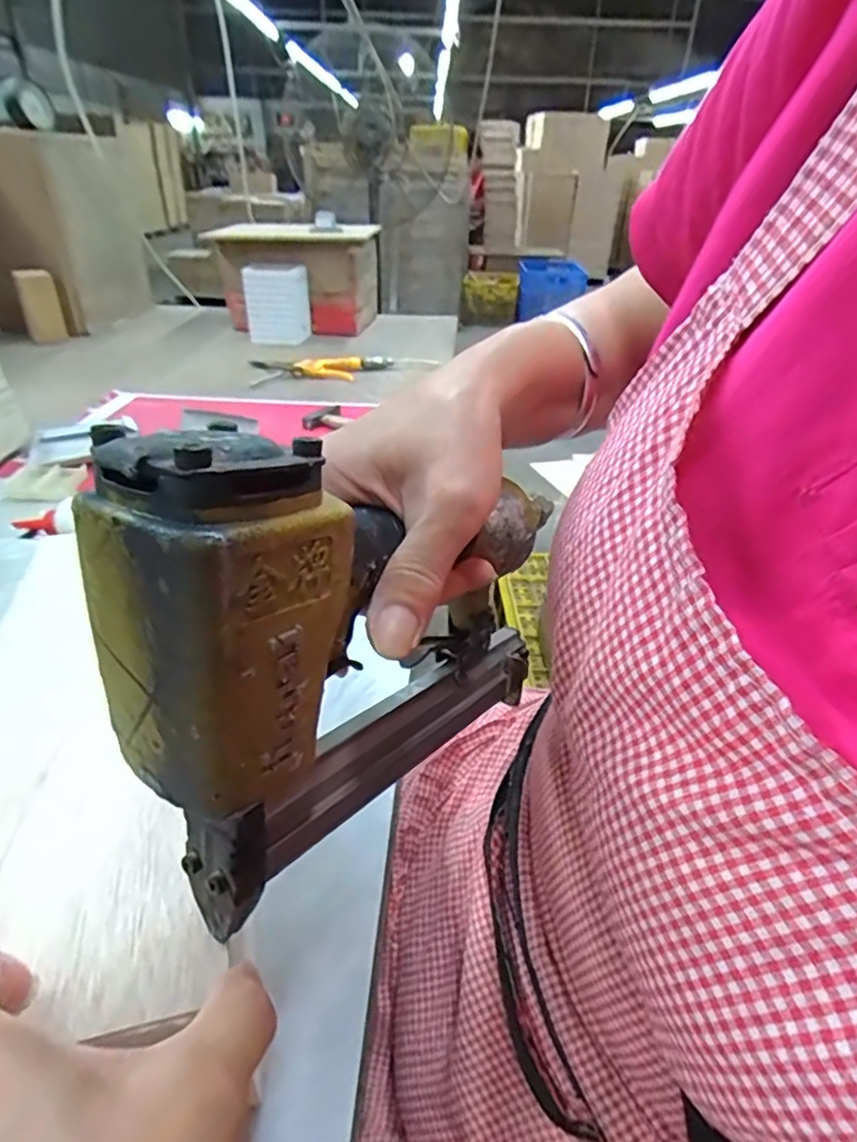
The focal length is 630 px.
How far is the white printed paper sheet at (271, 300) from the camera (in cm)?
135.4
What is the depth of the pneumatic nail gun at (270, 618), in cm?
24.0
